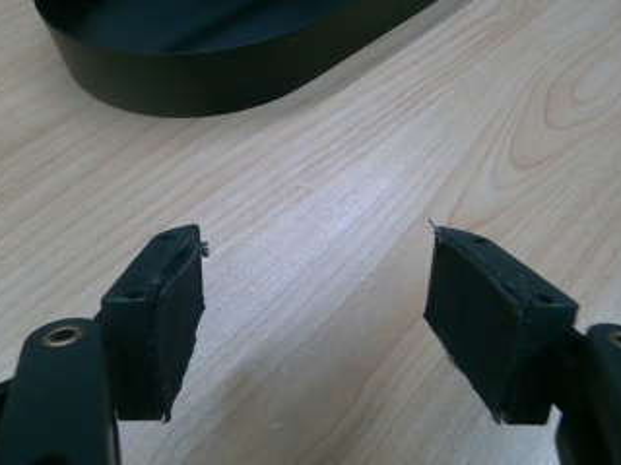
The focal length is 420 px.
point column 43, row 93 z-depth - 190 mm
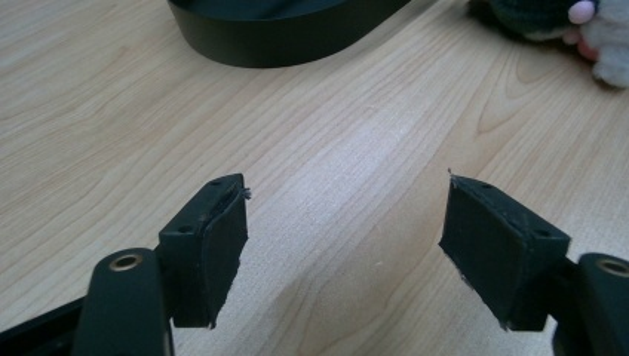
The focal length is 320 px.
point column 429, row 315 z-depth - 115 mm
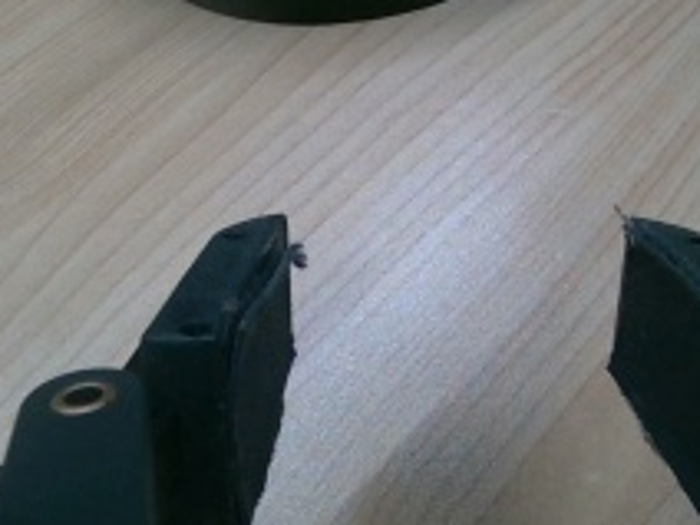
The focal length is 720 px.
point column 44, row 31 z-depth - 210 mm
